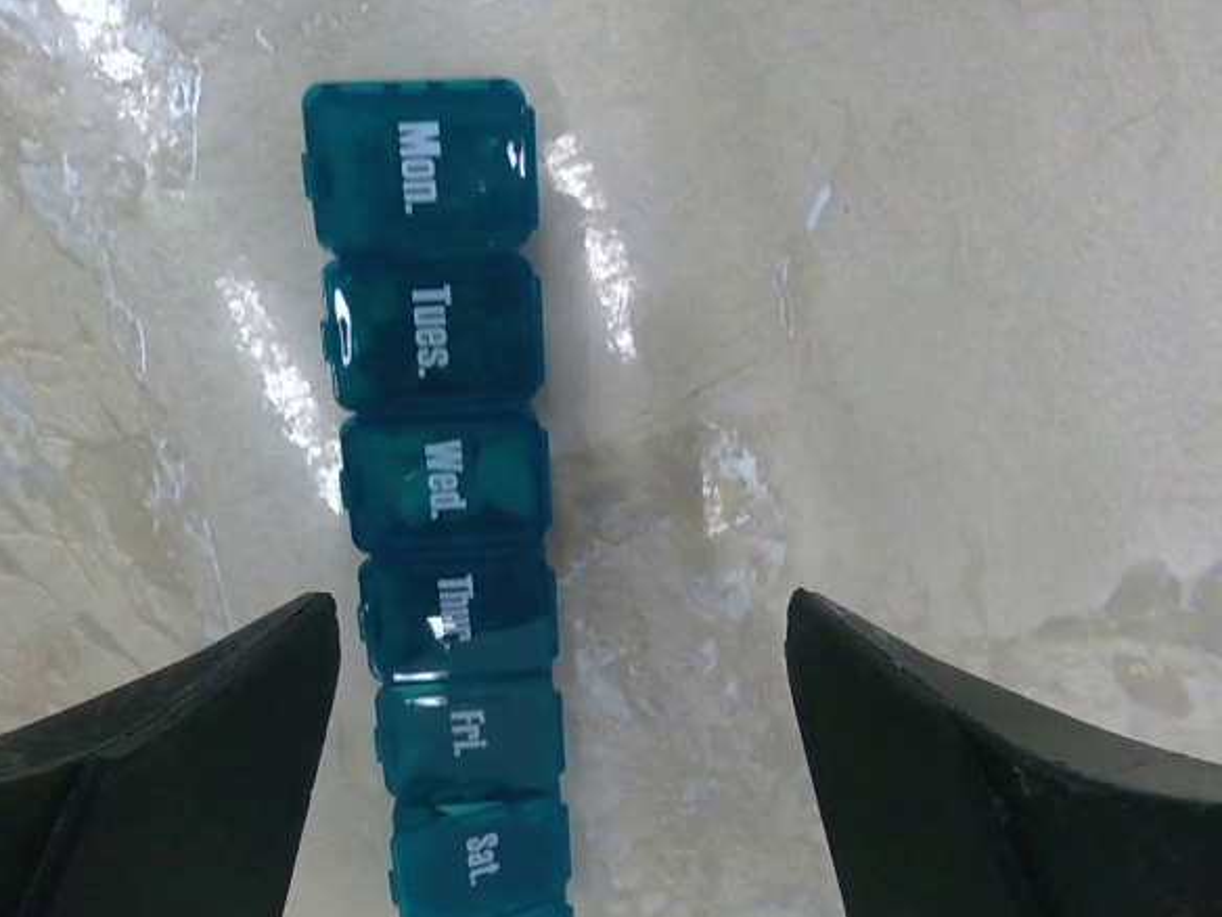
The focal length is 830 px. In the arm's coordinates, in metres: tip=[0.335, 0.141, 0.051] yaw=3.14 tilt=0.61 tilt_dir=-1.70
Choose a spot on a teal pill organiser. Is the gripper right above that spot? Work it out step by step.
Teal pill organiser: pixel (434, 331)
Spot straight below the gripper: (554, 574)
Error right in the picture ≈ -0.022 m
Error up in the picture ≈ 0.048 m
Picture right, in the arm's axes = (cos(yaw), sin(yaw)) = (cos(3.14), sin(3.14)) = (-1.000, 0.002)
Picture up, in the arm's axes = (-sin(yaw), cos(yaw)) = (-0.002, -1.000)
Move = error right · picture right + error up · picture up = -0.022 · (-1.000, 0.002) + 0.048 · (-0.002, -1.000) = (0.022, -0.048) m
Goal = tip + move = (0.335, 0.141) + (0.022, -0.048) = (0.357, 0.093) m
Distance to move = √(0.022² + (-0.048)²) = 0.053 m
Lined up (within 0.02 m)? 0.053 ≥ 0.02, so no
